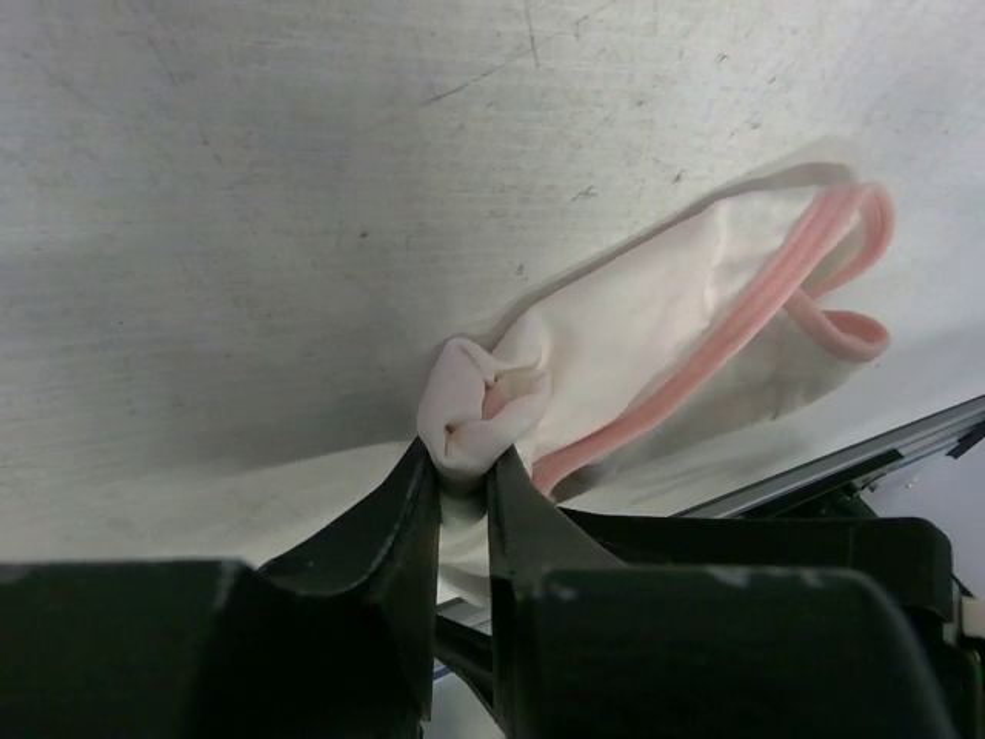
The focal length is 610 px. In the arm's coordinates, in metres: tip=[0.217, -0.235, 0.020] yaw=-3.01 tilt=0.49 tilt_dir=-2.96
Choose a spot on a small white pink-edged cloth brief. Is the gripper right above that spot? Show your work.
Small white pink-edged cloth brief: pixel (696, 337)
Going straight down, the gripper lands at: (451, 415)
Gap right in the picture: about 0.074 m
Gap up in the picture: about 0.001 m
Picture right, in the arm's axes = (cos(yaw), sin(yaw)) = (cos(-3.01), sin(-3.01)) = (-0.991, -0.131)
Picture up, in the arm's axes = (-sin(yaw), cos(yaw)) = (0.131, -0.991)
Move = gap right * picture right + gap up * picture up = 0.074 * (-0.991, -0.131) + 0.001 * (0.131, -0.991) = (-0.073, -0.011) m
New position = tip + move = (0.217, -0.235) + (-0.073, -0.011) = (0.144, -0.246) m
Distance to move = sqrt((-0.073)^2 + (-0.011)^2) = 0.074 m
Lined up (within 0.02 m)? 0.074 >= 0.02, so no
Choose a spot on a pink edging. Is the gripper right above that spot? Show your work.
Pink edging: pixel (822, 227)
Going straight down, the gripper lands at: (451, 415)
Gap right in the picture: about 0.108 m
Gap up in the picture: about 0.028 m
Picture right, in the arm's axes = (cos(yaw), sin(yaw)) = (cos(-3.01), sin(-3.01)) = (-0.991, -0.131)
Picture up, in the arm's axes = (-sin(yaw), cos(yaw)) = (0.131, -0.991)
Move = gap right * picture right + gap up * picture up = 0.108 * (-0.991, -0.131) + 0.028 * (0.131, -0.991) = (-0.103, -0.042) m
New position = tip + move = (0.217, -0.235) + (-0.103, -0.042) = (0.114, -0.277) m
Distance to move = sqrt((-0.103)^2 + (-0.042)^2) = 0.111 m
Lined up (within 0.02 m)? 0.111 >= 0.02, so no
